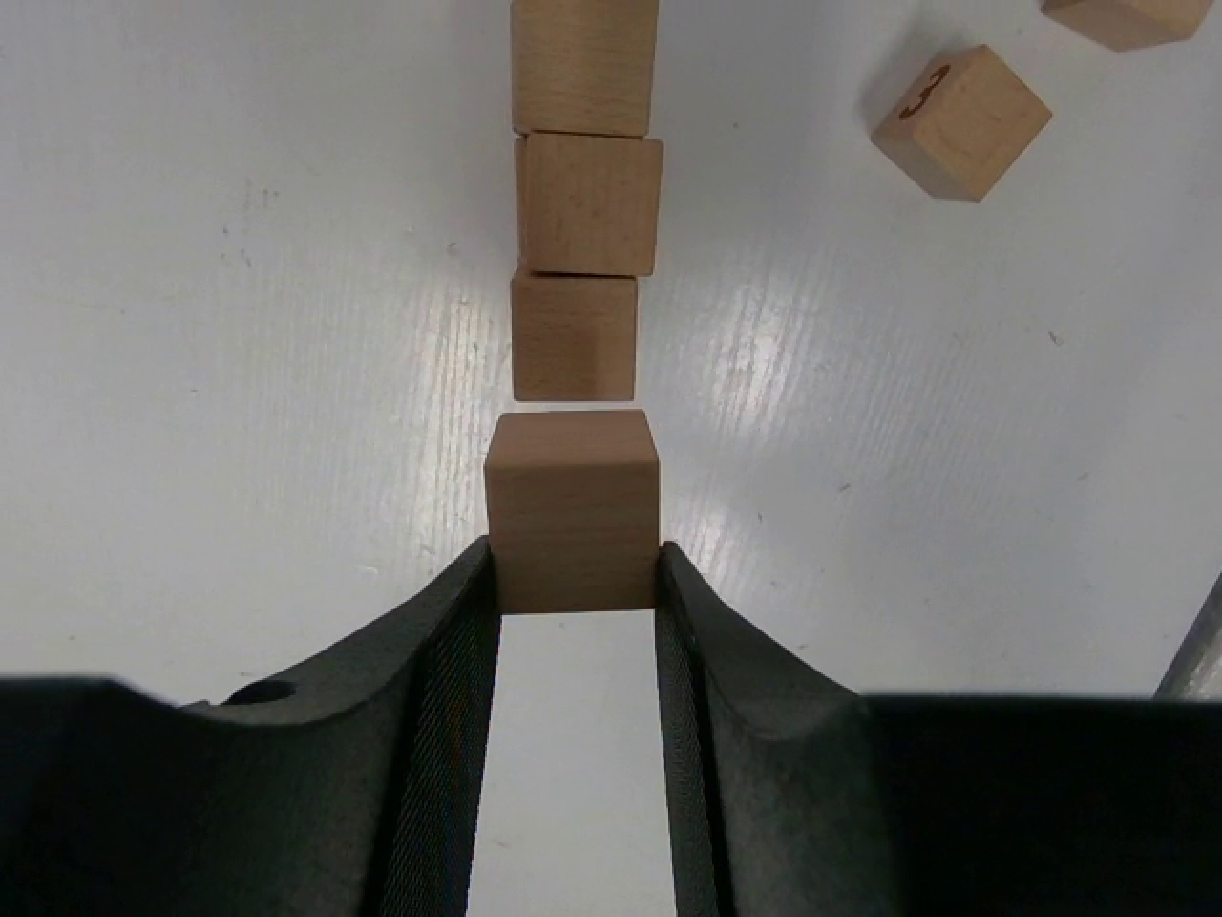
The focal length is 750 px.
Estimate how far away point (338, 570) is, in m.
0.282
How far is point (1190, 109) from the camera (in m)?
0.234
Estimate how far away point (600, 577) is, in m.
0.138
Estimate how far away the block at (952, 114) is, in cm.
22.2
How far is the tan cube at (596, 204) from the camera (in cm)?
16.8
